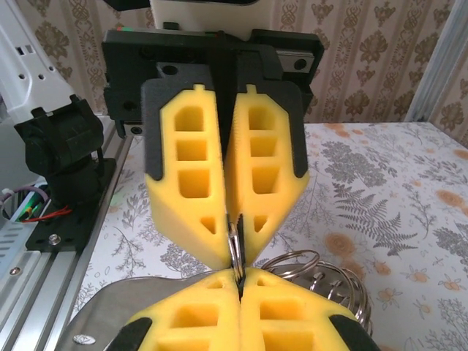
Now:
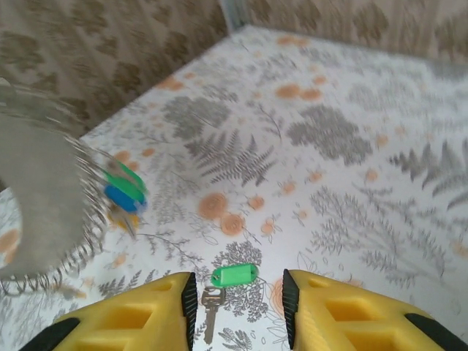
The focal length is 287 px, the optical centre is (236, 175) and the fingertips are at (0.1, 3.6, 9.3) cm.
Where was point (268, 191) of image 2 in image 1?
[398, 267]
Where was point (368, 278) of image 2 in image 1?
out of view
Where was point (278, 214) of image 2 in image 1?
[400, 292]
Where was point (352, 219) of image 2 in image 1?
out of view
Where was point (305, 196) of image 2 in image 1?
[434, 295]
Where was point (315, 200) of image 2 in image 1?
[444, 305]
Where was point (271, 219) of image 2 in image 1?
[392, 291]
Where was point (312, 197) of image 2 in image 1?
[442, 300]
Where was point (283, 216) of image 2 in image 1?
[404, 296]
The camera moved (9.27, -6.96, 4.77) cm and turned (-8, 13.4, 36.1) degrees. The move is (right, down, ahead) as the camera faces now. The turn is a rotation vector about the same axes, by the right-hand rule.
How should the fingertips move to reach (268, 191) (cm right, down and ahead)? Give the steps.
Match in image 1: (398, 267)
Lens distortion: small
Corrected for the turn = (398, 267) rotated by (8, -13.4, -36.1) degrees = (329, 140)
Parallax in x = 329 - 268 = 61 px
Pixels from centre = 329 - 236 = 93 px
Depth = (focal length * move right - pixels from centre * move ahead) / parallax = (287 * 9.27 - 93 * 4.77) / 61 = (2660.49 - 443.61) / 61 = 2216.88 / 61 = 36.3 cm
Right of the camera = (x - centre x) * depth / focal length = (268 - 236) * 36.3 / 287 = 4.0 cm
Down from the camera = (y - centre y) * depth / focal length = (191 - 175) * 36.3 / 287 = 2.0 cm
From the fingertips = (right, down, depth) - fingertips = (4.0, 2.0, 36.3) - (0.1, 3.6, 9.3) = (3.9, -1.6, 27.0) cm
Between the fingers? no
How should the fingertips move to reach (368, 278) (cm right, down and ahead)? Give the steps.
Match in image 1: out of view, so can't triangulate
Depth: about 26.0 cm
Right of the camera: about 12.2 cm
Down from the camera: about 9.4 cm
From the fingertips = (right, down, depth) - fingertips = (12.2, 9.4, 26.0) - (0.1, 3.6, 9.3) = (12.1, 5.8, 16.7) cm
Between the fingers? no
